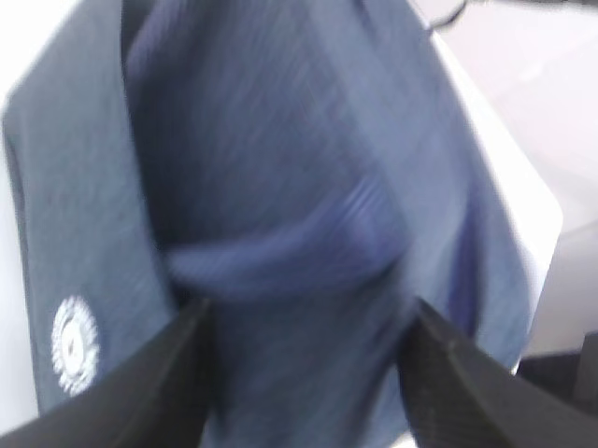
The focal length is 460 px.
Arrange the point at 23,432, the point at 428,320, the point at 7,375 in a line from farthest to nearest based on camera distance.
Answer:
the point at 7,375 → the point at 428,320 → the point at 23,432

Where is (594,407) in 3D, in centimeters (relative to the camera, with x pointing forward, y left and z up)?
(49.1, -31.4, -21.1)

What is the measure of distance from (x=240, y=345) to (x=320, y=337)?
0.019 metres

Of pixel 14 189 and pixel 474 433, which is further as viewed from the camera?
pixel 14 189

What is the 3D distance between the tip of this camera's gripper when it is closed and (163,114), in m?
0.070

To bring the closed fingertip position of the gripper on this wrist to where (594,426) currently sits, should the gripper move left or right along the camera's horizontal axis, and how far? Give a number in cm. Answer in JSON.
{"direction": "right", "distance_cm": 4.0}

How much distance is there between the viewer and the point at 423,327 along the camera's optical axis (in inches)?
3.93

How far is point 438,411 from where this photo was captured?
3.58 inches

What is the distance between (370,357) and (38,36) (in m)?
0.307

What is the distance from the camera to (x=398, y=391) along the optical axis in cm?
11.9

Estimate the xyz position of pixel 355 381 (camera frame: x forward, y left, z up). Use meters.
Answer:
(0.113, -0.014, -0.042)

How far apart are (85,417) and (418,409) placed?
0.069 metres

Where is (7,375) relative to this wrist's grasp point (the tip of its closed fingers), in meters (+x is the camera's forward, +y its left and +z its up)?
(0.090, 0.135, -0.044)

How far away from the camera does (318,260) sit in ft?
0.352

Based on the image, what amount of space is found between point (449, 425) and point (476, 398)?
14 mm

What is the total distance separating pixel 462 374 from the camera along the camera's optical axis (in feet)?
0.267

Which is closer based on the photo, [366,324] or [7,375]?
[366,324]

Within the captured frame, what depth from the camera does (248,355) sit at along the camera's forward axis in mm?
109

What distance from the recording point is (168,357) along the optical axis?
8.6 cm

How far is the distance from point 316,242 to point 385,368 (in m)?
0.037

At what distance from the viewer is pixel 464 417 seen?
7.7cm

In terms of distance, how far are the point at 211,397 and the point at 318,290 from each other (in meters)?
0.037

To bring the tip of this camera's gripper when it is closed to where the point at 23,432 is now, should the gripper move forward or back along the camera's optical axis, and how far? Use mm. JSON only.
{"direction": "back", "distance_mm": 56}

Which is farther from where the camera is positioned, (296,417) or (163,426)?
(296,417)

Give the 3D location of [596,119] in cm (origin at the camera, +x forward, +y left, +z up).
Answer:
(68.6, -44.0, 13.3)

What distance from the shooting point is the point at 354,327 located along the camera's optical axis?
0.359 feet

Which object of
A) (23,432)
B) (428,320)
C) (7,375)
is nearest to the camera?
(23,432)
